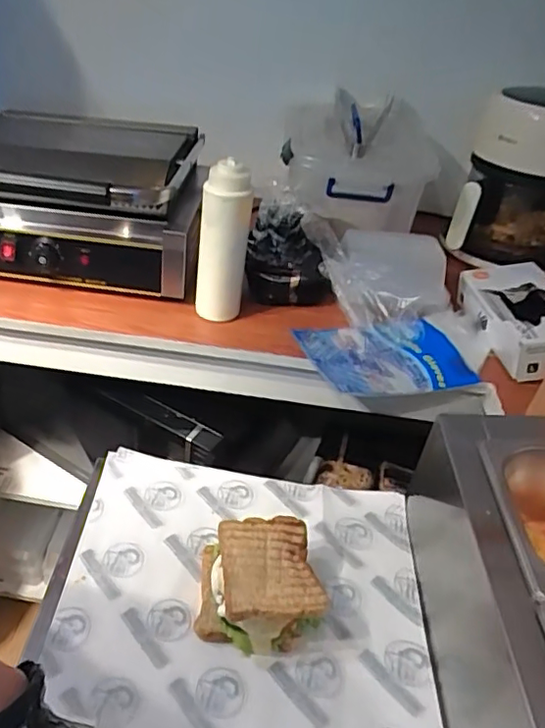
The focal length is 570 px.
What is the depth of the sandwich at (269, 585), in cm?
54.6
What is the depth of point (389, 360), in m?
0.774
